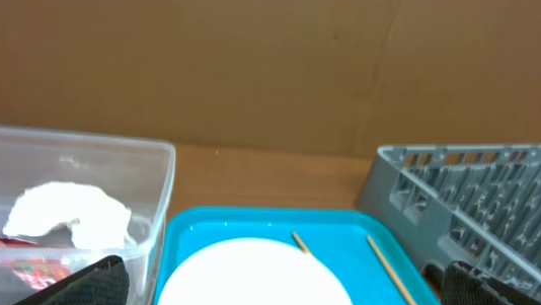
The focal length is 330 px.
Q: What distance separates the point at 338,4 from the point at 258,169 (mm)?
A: 317mm.
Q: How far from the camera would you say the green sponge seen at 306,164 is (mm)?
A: Not in this picture.
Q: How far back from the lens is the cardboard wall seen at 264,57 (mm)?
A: 583mm.
